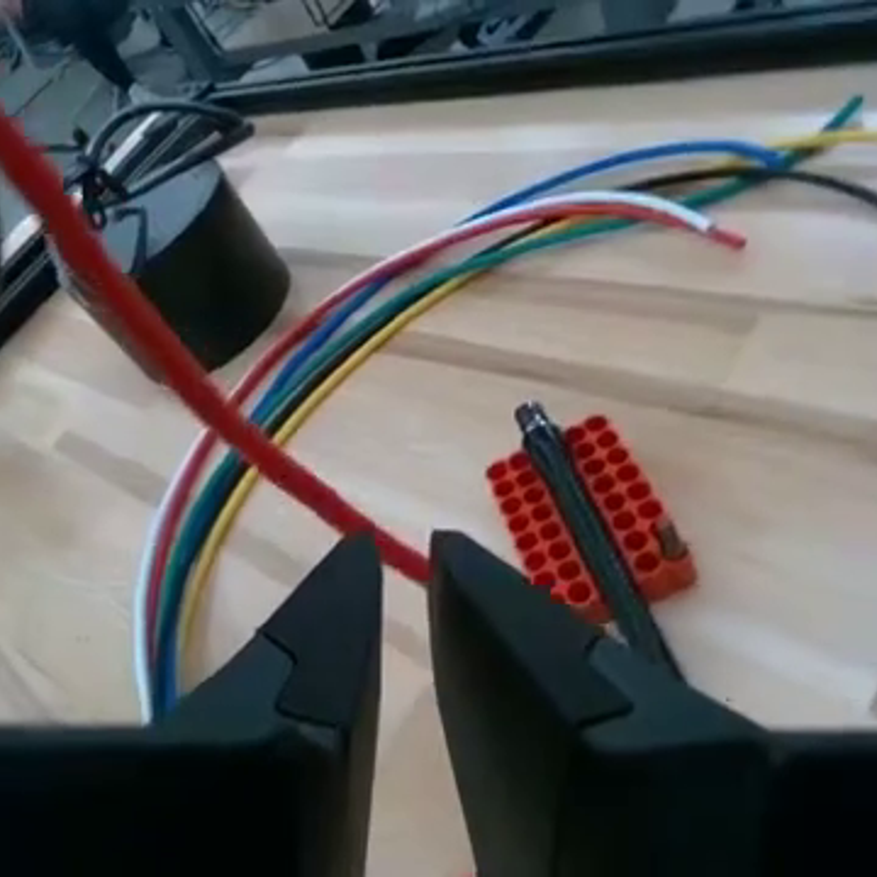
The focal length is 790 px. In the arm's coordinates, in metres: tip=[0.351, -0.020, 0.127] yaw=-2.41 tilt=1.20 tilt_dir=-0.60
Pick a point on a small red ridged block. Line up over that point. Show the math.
Small red ridged block: pixel (658, 556)
Where the gripper would land: (664, 843)
Error right in the picture ~ 0.021 m
Error up in the picture ~ 0.070 m
Picture right, in the arm's axes = (cos(yaw), sin(yaw)) = (cos(-2.41), sin(-2.41)) = (-0.744, -0.668)
Picture up, in the arm's axes = (-sin(yaw), cos(yaw)) = (0.668, -0.744)
Move = error right * picture right + error up * picture up = 0.021 * (-0.744, -0.668) + 0.070 * (0.668, -0.744) = (0.031, -0.066) m
Goal = tip + move = (0.351, -0.020) + (0.031, -0.066) = (0.382, -0.086) m
Length of the move = sqrt(0.031**2 + (-0.066)**2) = 0.073 m
Lined up already (within 0.02 m)? 0.073 >= 0.02, so no
